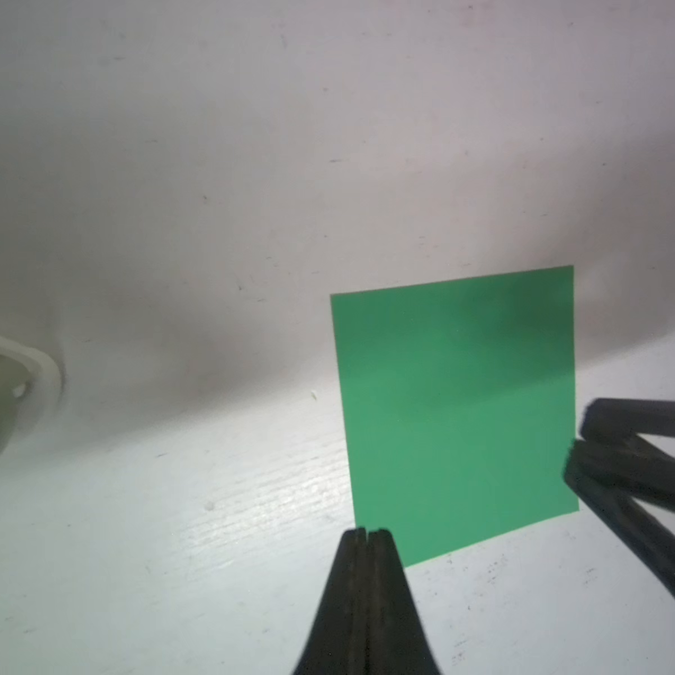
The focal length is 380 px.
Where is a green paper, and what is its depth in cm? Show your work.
Position in the image: (454, 355)
Opposite edges: (451, 281), (480, 540)
Apparent size = sqrt((480 - 451)**2 + (540 - 281)**2) = 261 px
Real size ~ 11.8 cm
Distance from the camera = focal length * real size / apparent size = 380 * 11.8 / 261 = 17.2 cm
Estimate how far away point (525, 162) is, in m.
0.166
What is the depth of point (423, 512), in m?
0.171
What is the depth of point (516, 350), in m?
0.176
